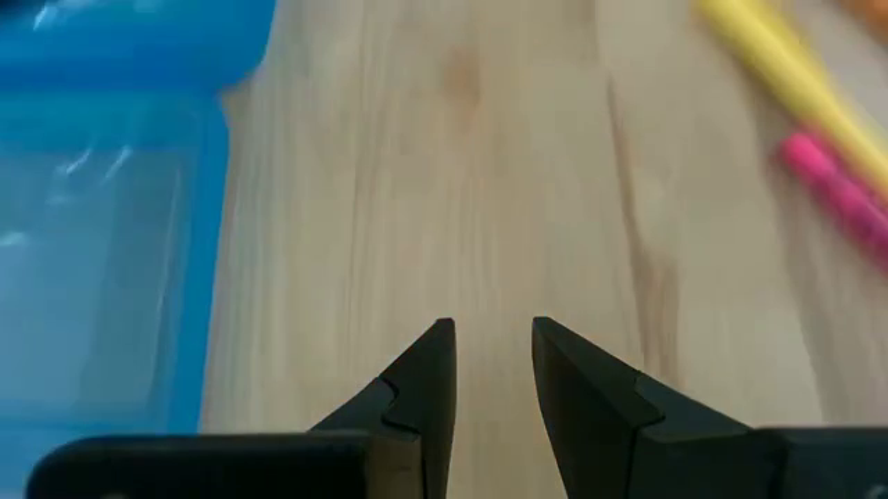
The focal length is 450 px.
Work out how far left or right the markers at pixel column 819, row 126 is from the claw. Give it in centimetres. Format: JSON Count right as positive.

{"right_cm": 10.8}

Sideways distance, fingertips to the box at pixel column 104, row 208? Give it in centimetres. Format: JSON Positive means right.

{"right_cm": -13.7}

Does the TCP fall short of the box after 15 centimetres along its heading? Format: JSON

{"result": false}

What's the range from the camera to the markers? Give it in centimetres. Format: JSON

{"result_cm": 14.1}

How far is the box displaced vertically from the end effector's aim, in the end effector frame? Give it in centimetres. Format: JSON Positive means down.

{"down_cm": -1.5}

